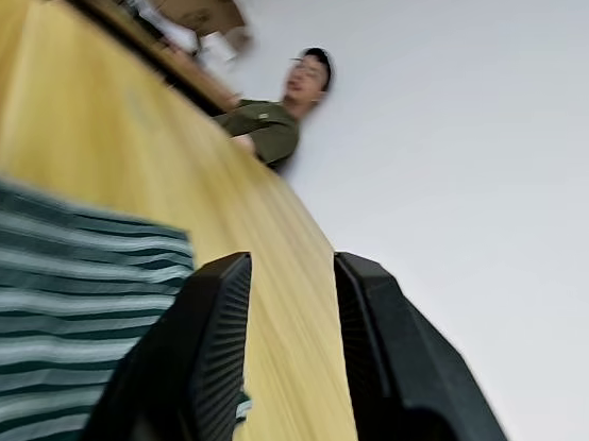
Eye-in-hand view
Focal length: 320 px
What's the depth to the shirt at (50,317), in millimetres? 197 millimetres
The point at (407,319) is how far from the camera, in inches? 2.5 inches
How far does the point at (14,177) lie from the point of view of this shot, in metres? 0.251 metres
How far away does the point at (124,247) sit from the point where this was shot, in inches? 11.1 inches
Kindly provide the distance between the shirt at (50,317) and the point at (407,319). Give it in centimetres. 22.1 centimetres
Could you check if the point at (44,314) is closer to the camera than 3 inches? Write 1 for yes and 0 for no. 0
